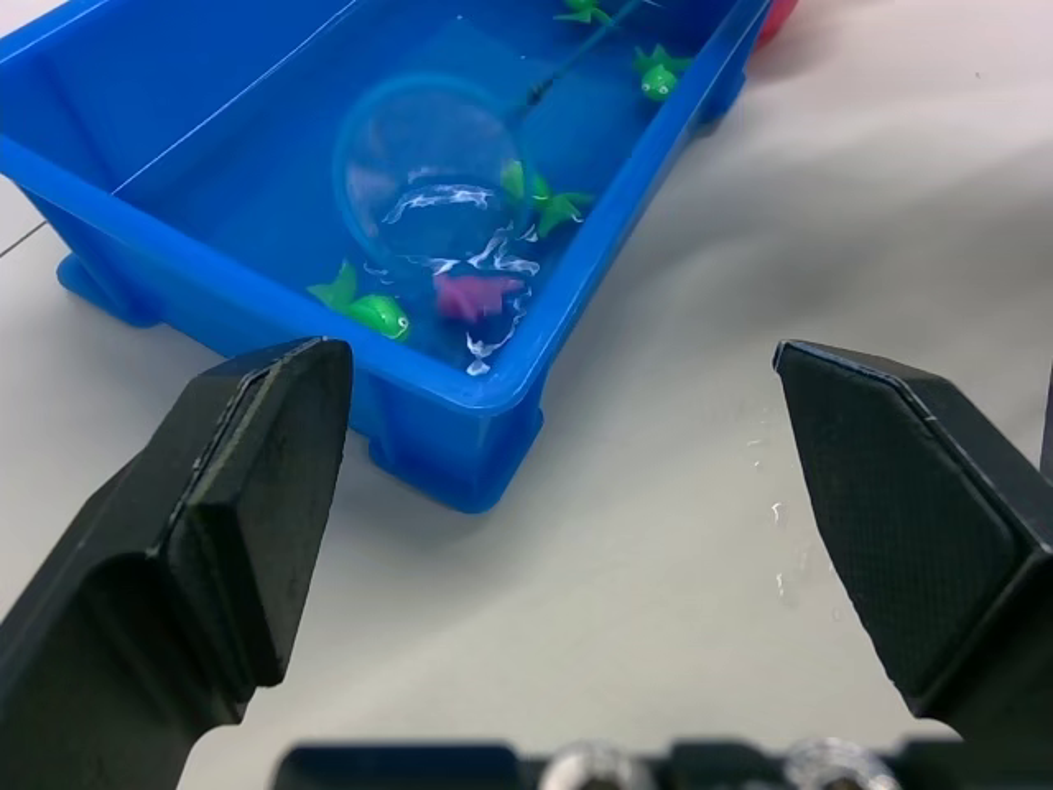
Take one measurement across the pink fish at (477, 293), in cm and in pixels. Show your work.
Physical size ≈ 1.5 cm
Endpoints: (476, 322), (479, 277)
Apparent size = √((479 - 476)² + (322 - 277)²) = 45 px
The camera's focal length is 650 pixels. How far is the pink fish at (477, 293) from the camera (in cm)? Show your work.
Distance from the camera = focal length × physical size / apparent size = 650 × 1.5 / 45 = 21.7 cm
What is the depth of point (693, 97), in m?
0.214
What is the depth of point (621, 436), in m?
0.226
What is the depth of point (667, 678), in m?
0.190
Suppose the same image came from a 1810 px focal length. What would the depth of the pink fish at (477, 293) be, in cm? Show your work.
Distance from the camera = focal length × physical size / apparent size = 1810 × 1.5 / 45 = 60.3 cm
